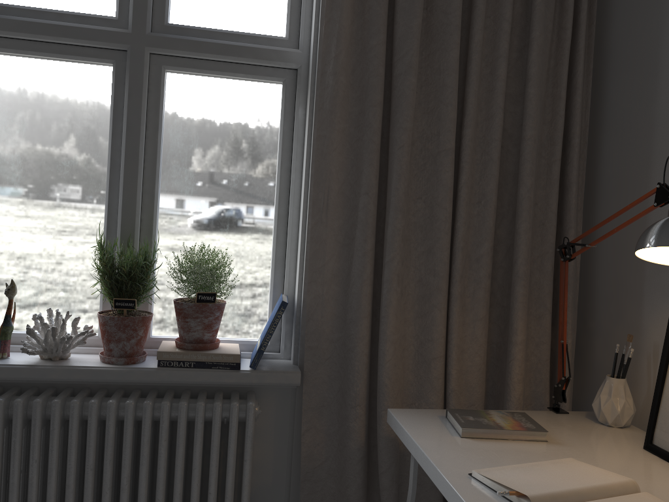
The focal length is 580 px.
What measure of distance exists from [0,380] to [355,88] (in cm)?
130

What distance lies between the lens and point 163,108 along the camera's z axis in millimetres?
1810

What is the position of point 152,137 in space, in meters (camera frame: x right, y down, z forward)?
(-0.56, -0.34, 1.79)

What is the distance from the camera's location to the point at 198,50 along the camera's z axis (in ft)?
5.84

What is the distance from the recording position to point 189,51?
178cm

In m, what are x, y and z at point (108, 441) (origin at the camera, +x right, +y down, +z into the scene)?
(-0.62, 0.53, 1.58)

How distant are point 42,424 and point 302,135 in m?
1.12

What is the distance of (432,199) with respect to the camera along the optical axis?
67.4 inches

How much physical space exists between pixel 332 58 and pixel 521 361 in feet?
3.40

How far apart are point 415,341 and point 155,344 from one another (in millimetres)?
807

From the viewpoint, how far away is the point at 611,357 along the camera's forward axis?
1.70 metres

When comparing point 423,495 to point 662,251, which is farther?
point 423,495

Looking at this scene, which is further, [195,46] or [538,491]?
[195,46]

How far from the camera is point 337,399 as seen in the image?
1723mm

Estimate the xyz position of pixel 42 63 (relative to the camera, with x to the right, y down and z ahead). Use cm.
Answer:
(-88, -56, 176)

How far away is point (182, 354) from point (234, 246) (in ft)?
1.29

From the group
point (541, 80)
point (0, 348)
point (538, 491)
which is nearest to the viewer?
point (538, 491)

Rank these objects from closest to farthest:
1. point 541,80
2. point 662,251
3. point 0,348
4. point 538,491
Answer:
point 538,491 → point 662,251 → point 0,348 → point 541,80

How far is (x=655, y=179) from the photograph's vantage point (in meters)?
1.56

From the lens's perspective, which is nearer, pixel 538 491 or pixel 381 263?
pixel 538 491

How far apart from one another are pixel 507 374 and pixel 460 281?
31 cm

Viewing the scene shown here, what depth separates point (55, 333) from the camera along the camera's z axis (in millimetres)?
1578

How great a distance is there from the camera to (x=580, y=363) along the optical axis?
1.84m
